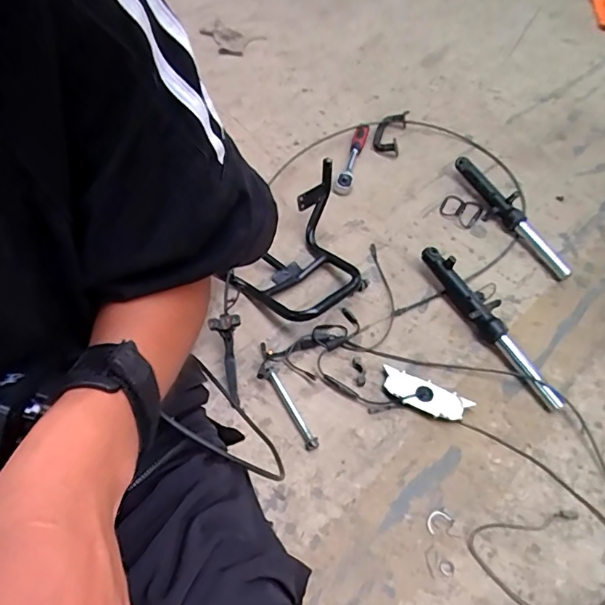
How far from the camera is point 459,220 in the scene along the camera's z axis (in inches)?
39.95

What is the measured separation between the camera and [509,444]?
77.5 centimetres

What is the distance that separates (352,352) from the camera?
2.778 feet

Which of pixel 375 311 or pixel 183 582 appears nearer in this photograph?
pixel 183 582

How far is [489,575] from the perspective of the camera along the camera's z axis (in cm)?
66.9

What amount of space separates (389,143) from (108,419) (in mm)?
977

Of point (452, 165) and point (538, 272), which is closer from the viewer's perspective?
point (538, 272)

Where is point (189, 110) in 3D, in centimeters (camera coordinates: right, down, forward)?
(-6.4, -10.8, 27.8)

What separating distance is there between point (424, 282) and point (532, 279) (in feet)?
0.69

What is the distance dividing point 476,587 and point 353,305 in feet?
1.53

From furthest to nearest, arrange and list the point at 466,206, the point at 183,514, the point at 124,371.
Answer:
1. the point at 466,206
2. the point at 183,514
3. the point at 124,371

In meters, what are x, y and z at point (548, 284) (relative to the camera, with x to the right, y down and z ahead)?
(0.471, -0.035, 0.947)

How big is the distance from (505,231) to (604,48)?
71.5 centimetres

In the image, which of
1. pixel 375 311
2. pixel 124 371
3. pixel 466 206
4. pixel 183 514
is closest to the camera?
pixel 124 371

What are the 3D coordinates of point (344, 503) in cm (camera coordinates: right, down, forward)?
(6.1, 29.1, 71.3)

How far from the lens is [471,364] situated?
33.26 inches

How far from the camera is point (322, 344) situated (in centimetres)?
83.8

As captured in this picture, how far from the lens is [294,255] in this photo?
955mm

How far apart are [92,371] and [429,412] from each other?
0.62m

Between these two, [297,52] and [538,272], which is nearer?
[538,272]

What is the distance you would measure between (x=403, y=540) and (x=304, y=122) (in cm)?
89.1

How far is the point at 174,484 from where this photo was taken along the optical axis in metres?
0.34

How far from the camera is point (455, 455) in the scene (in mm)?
760
